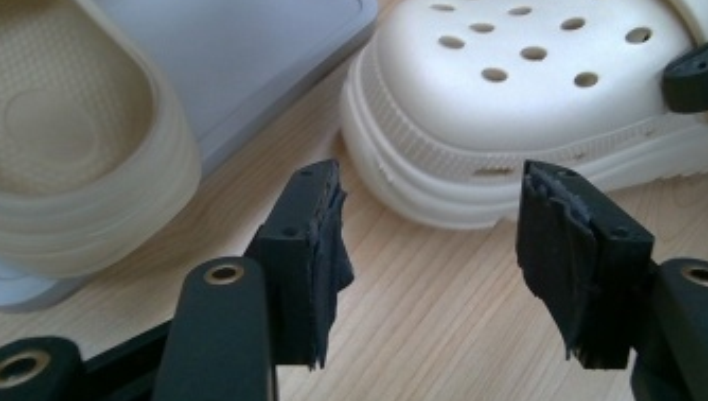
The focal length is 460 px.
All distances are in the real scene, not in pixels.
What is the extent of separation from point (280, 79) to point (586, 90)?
148 millimetres

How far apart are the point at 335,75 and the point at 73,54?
12.5 centimetres

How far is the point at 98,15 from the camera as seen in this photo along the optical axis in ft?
0.558

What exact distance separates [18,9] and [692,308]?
9.22 inches

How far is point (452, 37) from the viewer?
16.2 centimetres

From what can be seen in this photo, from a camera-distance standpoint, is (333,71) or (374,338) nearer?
(374,338)

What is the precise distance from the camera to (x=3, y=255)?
159 millimetres

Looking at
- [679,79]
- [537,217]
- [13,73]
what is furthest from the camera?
[13,73]

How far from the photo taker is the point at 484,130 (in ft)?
0.505

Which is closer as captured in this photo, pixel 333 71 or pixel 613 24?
pixel 613 24

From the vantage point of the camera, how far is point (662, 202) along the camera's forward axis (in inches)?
10.03

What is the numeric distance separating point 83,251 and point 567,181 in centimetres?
15.2

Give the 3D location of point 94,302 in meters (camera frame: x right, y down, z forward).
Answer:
(-0.103, 0.040, 0.190)

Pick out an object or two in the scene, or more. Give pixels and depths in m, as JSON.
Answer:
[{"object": "beige shoe", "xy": [54, 117], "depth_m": 0.176}]

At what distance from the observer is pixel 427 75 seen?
153 mm

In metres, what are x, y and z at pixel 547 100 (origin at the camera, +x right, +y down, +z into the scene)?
(0.068, -0.035, 0.155)

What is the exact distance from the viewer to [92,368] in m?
0.067

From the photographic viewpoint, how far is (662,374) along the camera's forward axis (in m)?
0.067
